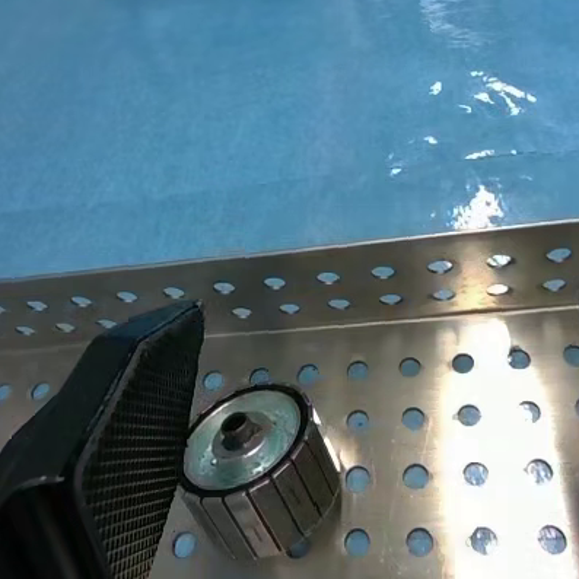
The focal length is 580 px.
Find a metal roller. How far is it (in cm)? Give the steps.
Pixel: (258, 465)
Edge pixels: (226, 399), (287, 549)
Apparent span = sqrt((287 - 226)**2 + (549 - 399)**2) = 162 px
True span ~ 3.7 cm
Distance = focal length * true span / apparent span = 580 * 3.7 / 162 = 13.2 cm
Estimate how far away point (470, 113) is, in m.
0.215
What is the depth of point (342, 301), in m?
0.174
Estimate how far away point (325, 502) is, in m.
0.136
